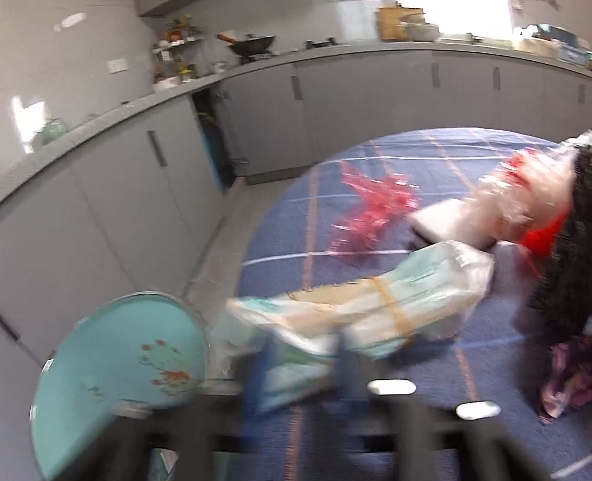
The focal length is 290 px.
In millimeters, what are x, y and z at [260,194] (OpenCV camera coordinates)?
(-220, -289, 1802)

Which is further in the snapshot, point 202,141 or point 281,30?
point 281,30

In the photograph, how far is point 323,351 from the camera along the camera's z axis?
12.0 cm

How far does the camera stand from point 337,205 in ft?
0.938

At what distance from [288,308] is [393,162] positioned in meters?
0.286

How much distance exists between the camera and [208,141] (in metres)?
1.699

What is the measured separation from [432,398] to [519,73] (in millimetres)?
2079

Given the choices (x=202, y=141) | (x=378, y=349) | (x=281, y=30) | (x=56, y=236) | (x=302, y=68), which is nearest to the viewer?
(x=378, y=349)

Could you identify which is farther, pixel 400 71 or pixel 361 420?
pixel 400 71

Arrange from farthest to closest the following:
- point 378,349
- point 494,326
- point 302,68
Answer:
1. point 302,68
2. point 494,326
3. point 378,349

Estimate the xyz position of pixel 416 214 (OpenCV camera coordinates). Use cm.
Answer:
(9.4, -2.1, 21.6)

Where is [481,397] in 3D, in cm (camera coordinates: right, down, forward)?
(9.4, 7.8, 11.1)

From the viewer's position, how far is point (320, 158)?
179.8 cm

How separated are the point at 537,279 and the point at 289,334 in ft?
0.625

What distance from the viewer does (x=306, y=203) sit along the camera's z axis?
30.1 cm

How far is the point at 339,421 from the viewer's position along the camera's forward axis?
11.8 centimetres

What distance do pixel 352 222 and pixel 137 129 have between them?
3.075ft

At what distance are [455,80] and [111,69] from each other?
6.698 feet

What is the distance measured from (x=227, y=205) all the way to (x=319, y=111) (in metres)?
0.761

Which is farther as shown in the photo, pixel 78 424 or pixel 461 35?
pixel 461 35

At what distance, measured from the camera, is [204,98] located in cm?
160.1

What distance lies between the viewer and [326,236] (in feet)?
0.813

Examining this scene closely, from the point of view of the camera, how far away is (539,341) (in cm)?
12.5
